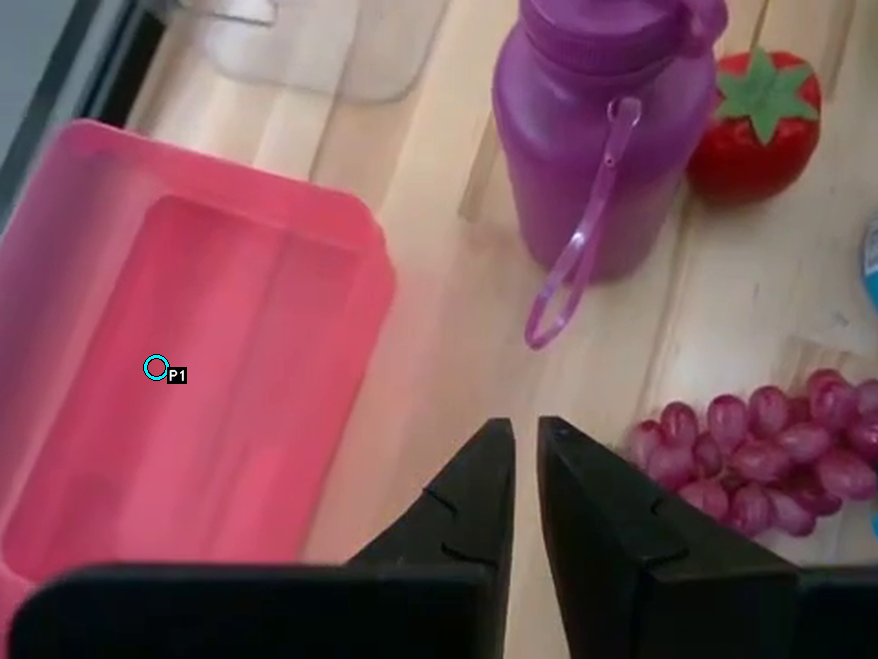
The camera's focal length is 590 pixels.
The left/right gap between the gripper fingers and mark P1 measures 19.3 cm to the left.
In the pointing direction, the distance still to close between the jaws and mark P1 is 21.7 cm.
